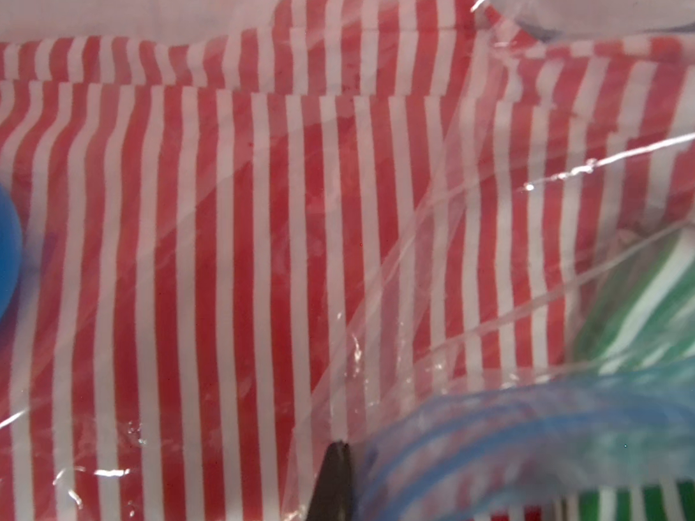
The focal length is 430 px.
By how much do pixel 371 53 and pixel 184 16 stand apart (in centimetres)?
5.8

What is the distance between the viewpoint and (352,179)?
4.76 inches

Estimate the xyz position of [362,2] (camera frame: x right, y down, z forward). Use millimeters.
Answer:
(4, -75, 128)

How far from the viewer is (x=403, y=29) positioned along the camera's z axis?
0.13m

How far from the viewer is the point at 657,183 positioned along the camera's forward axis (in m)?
0.12

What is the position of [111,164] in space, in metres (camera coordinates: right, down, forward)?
(-0.069, -0.027, 0.123)

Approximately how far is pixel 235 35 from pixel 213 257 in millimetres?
64

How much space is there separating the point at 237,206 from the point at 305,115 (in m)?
0.03

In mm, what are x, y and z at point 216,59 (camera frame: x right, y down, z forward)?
(-40, -58, 127)

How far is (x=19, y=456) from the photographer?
12.1 cm

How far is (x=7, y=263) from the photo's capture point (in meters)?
0.11

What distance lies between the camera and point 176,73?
0.13 metres

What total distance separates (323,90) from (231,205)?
1.64 inches

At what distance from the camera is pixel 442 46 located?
12.6cm

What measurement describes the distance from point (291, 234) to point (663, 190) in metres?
0.10

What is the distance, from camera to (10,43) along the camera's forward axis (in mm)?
125

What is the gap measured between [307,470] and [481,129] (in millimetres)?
108

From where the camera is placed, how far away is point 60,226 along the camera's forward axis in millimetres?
123
